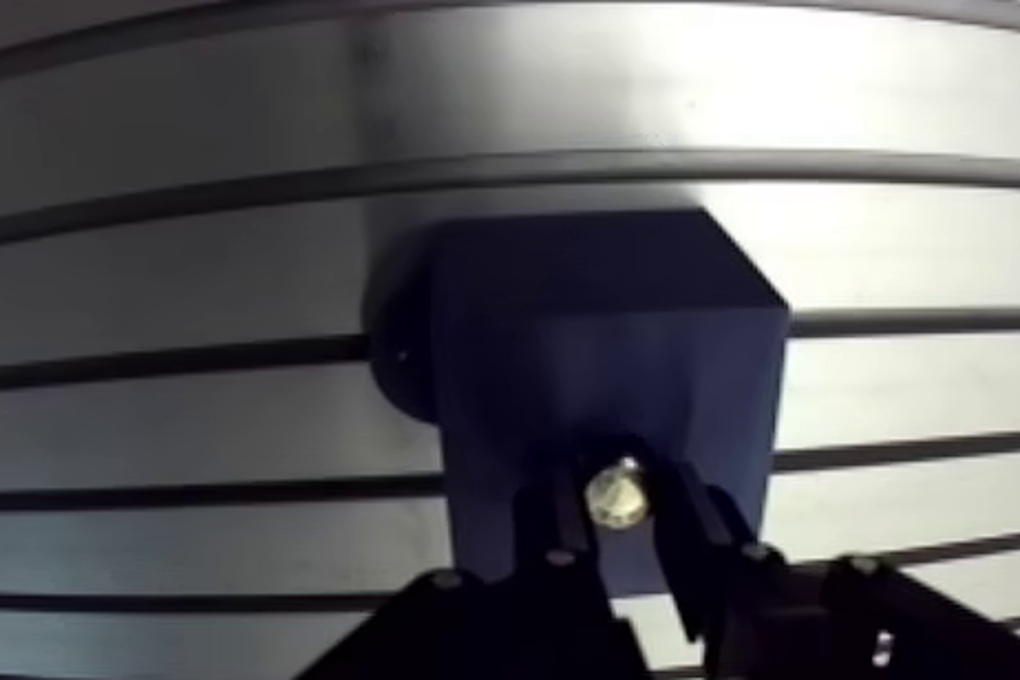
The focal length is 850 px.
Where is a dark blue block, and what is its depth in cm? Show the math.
Position in the image: (612, 319)
Endpoints: (433, 402), (777, 383)
Span in the image = √((777 − 433)² + (402 − 383)²) = 345 px
Actual span ≈ 7.3 cm
Depth = focal length × actual span ÷ span in the image = 850 × 7.3 ÷ 345 = 18.0 cm
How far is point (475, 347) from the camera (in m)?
0.17
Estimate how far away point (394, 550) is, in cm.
28.6
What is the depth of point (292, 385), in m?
0.25
